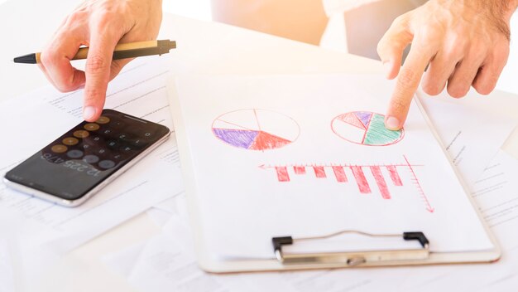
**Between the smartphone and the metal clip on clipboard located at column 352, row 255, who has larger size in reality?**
The smartphone wins.

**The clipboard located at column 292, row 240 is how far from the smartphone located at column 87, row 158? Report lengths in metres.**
~0.178 meters

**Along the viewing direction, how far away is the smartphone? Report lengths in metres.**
Roughly 0.687 meters from the viewpoint.

